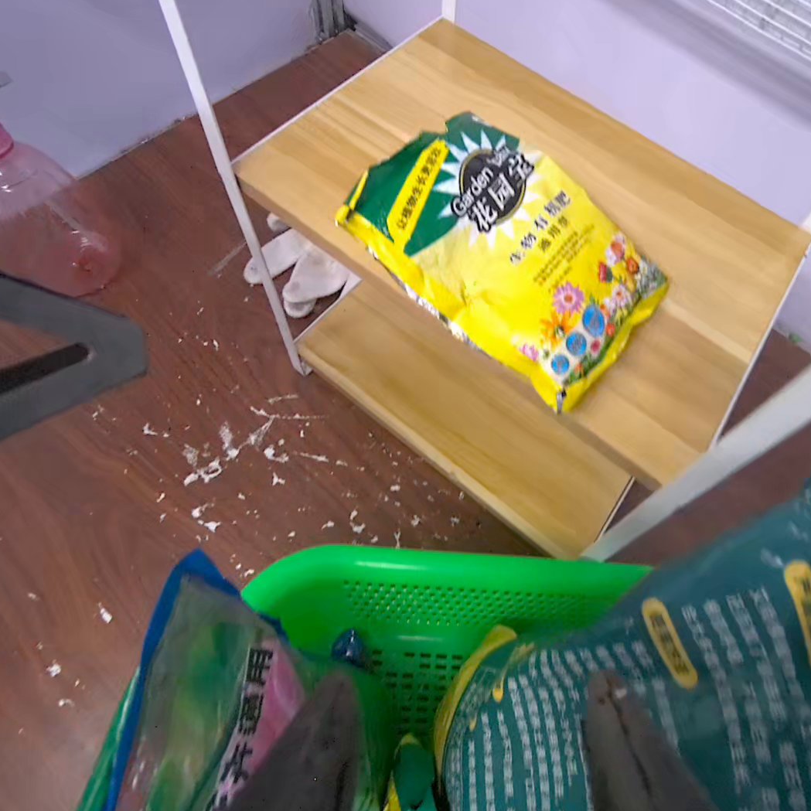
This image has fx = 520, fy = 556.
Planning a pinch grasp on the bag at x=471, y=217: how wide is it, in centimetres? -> ~9.1 centimetres.
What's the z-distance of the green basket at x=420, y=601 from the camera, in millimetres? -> ~339 millimetres.
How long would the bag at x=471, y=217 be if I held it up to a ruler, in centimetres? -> ~13.5 centimetres.
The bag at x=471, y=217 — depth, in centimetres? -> ~24.7 centimetres.
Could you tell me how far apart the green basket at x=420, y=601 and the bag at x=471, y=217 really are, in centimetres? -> ~22.4 centimetres.
